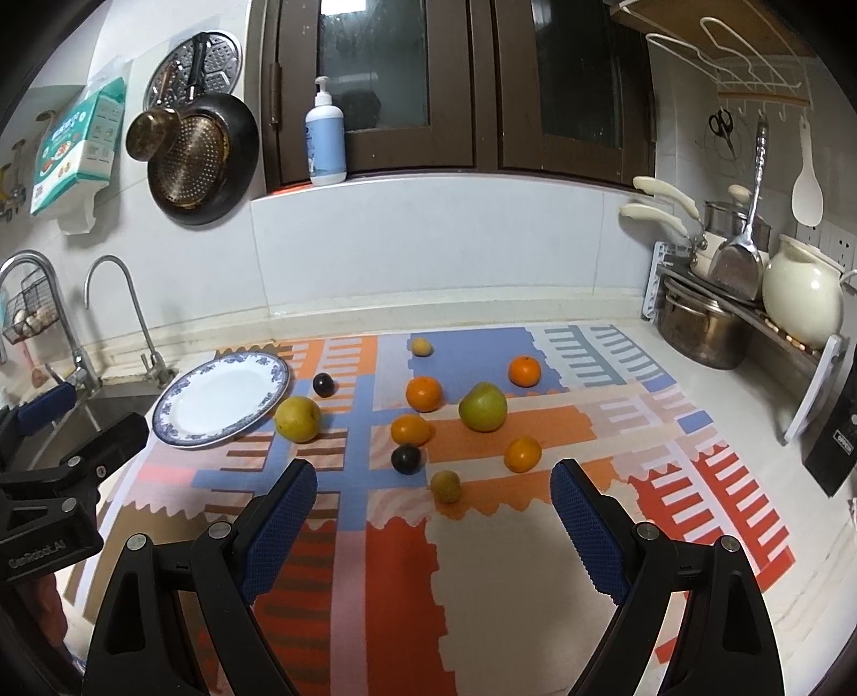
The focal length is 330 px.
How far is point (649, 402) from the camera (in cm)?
36.2
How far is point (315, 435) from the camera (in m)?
0.322
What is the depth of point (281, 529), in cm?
7.9
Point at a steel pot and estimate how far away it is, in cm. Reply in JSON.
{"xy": [694, 325], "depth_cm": 42.4}
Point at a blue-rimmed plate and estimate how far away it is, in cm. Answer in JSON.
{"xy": [221, 397], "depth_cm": 39.2}
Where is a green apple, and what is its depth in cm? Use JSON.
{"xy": [483, 409], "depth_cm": 31.6}
